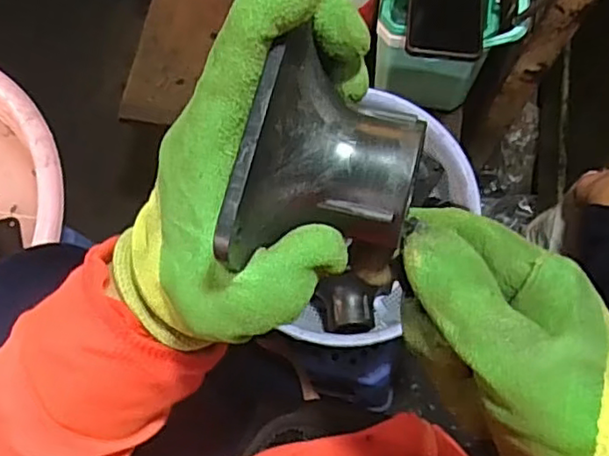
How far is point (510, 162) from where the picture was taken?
1240mm

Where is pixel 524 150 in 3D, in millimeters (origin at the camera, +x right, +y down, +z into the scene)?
(438, -155, 1237)

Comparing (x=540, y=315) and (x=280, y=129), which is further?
(x=540, y=315)

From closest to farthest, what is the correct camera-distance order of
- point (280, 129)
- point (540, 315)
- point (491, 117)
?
point (280, 129) → point (540, 315) → point (491, 117)

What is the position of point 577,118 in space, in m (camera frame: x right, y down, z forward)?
(0.461, -0.184, 1.047)

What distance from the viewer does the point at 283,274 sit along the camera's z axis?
0.636ft

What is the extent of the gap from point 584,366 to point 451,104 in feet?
2.02

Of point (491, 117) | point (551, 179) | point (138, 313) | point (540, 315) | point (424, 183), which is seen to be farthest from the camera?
point (551, 179)

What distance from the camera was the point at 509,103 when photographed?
2.476ft

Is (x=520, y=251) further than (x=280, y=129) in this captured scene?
Yes

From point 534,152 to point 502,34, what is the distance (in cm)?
66.2

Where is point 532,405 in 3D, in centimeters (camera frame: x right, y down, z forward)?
(7.2, 5.6, 19.6)

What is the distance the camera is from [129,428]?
273 millimetres

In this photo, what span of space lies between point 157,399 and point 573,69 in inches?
41.69

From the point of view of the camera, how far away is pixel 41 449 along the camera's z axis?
0.840 ft

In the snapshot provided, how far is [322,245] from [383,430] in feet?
0.77

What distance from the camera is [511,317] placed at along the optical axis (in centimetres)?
20.4

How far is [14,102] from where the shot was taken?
2.223 ft

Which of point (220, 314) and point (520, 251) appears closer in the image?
point (220, 314)

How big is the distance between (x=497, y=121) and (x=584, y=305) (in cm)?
63.2

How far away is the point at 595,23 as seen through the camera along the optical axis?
1.02m

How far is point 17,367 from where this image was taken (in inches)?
10.05

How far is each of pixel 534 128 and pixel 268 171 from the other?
116.5cm
